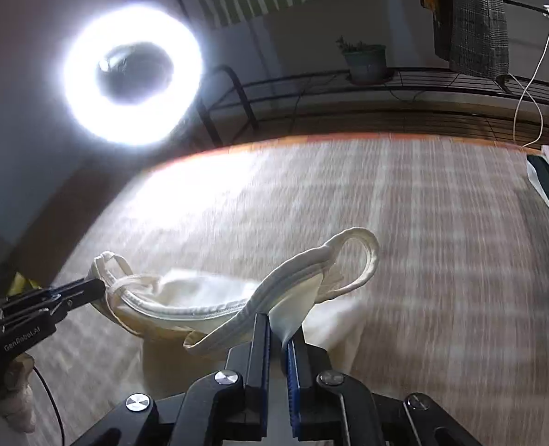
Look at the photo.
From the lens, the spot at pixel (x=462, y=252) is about 0.22m away.
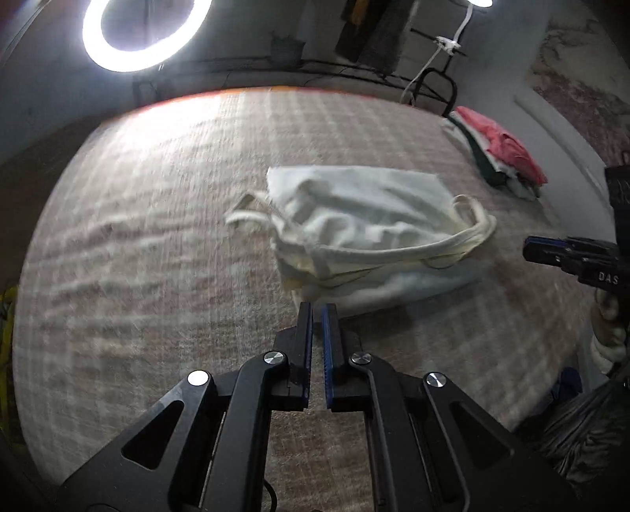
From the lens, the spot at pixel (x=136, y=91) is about 0.59m away.
